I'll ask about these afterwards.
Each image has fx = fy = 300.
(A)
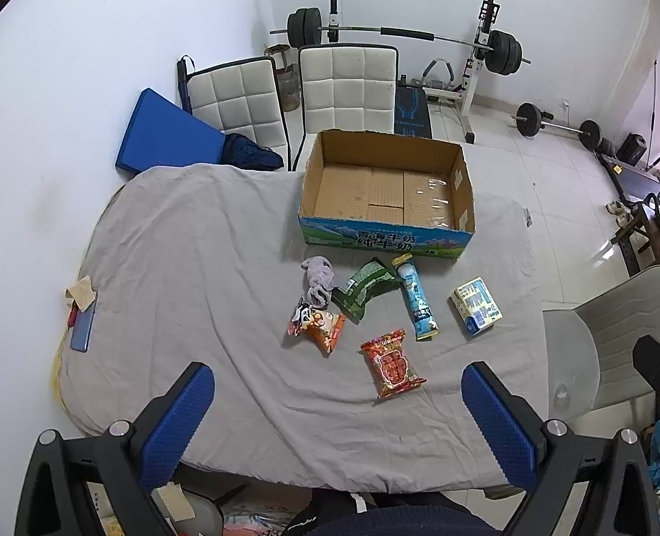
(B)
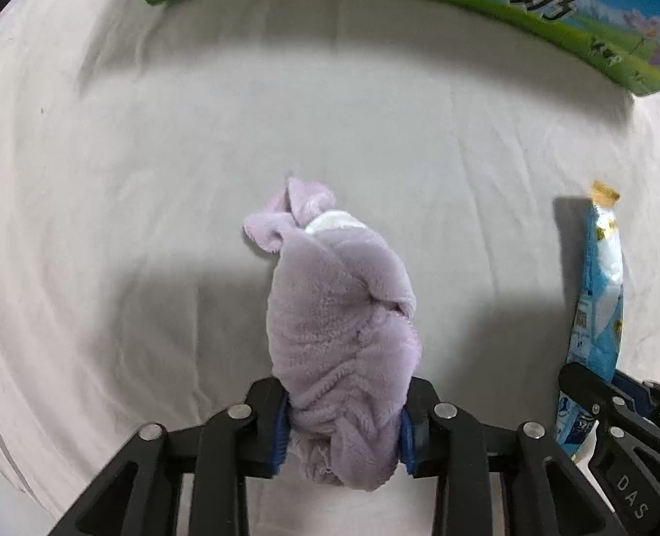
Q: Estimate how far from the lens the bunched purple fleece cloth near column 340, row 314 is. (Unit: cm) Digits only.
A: 8.6
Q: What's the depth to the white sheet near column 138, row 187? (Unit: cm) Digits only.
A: 16.3
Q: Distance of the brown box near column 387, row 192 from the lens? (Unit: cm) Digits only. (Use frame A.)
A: 73.3
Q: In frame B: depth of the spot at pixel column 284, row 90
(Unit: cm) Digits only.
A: 16.2
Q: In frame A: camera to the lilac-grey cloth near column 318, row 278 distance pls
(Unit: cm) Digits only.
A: 59.2
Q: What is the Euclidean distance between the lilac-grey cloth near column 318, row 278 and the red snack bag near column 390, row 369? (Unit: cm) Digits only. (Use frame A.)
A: 22.3
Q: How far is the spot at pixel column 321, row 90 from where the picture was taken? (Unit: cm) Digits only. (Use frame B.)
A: 16.3
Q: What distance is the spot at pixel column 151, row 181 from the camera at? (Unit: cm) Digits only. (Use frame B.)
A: 16.3
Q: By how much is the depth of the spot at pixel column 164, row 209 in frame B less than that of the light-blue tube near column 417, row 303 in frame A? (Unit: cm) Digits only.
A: 41.9
